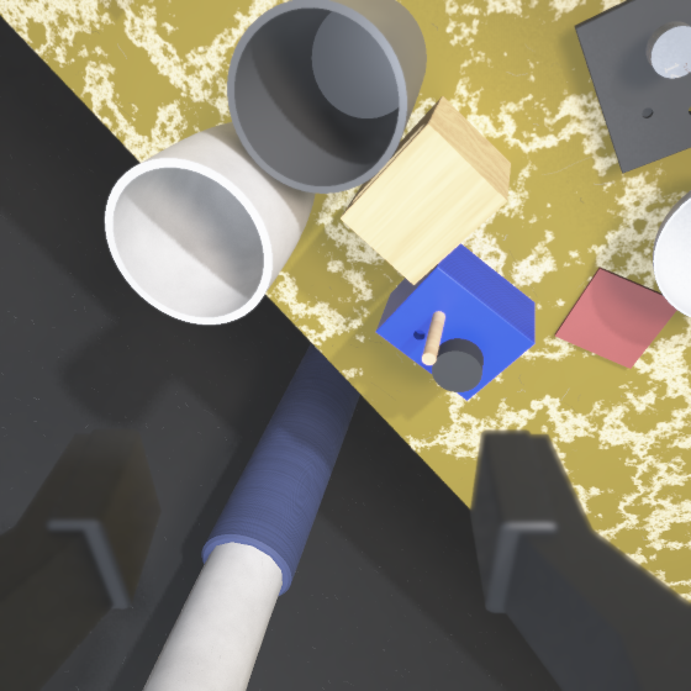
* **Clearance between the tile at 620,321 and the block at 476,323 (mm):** 22
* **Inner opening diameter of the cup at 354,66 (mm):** 73
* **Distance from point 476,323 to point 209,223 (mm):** 169
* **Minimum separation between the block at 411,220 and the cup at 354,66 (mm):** 7
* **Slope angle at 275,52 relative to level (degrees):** 87
